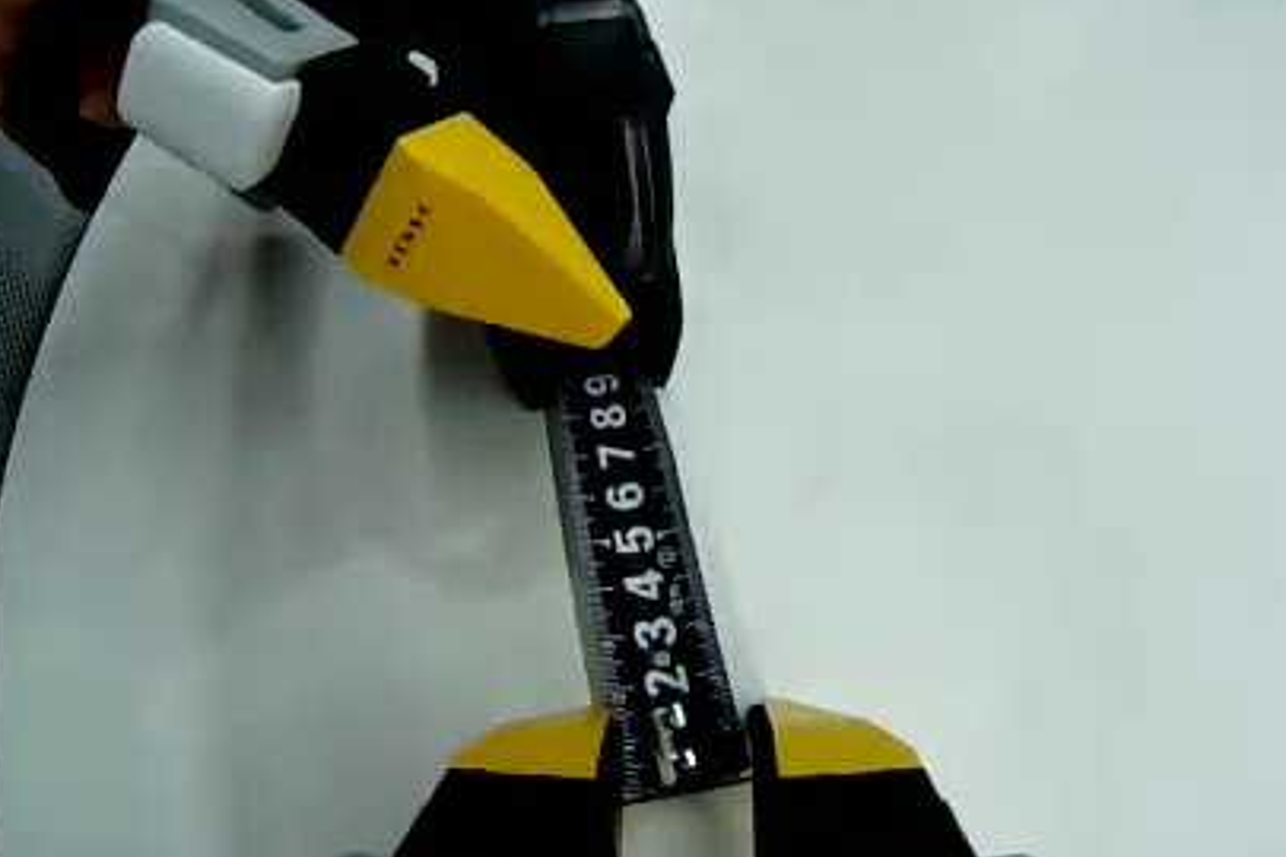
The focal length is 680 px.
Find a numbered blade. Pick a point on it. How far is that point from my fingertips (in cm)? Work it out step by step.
Where the fingertips would meet: at (681, 699), depth ≈ 12.5 cm
Numbered blade: at (662, 684), depth ≈ 11.2 cm
Ahead = object depth - fingertip depth = 11.2 - 12.5 = -1.3 cm
Right of the fingertips ≈ -0.4 cm
Down from the fingertips ≈ -1.0 cm
Straight-line distance = sqrt(ahead^2 + right^2 + down^2) = sqrt((-1.3)^2 + (-0.4)^2 + (-1.0)^2) = 1.7 cm
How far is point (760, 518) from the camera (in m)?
0.147
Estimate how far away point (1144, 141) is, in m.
0.227
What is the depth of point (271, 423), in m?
0.162
